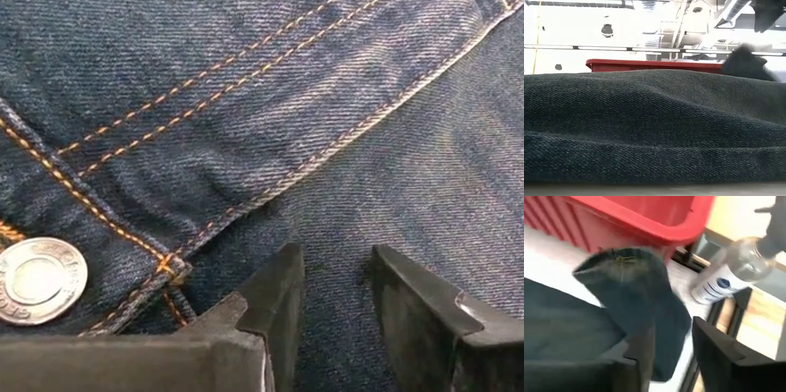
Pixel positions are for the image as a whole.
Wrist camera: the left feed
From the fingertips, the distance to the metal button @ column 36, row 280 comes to 8 cm.
